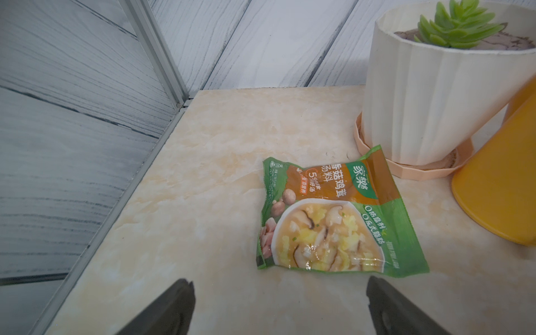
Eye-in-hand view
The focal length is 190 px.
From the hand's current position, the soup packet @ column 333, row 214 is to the right.
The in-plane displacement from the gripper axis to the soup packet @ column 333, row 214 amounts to 0.058 metres to the right and 0.026 metres down.
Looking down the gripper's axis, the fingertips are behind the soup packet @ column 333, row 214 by 0.088 metres.
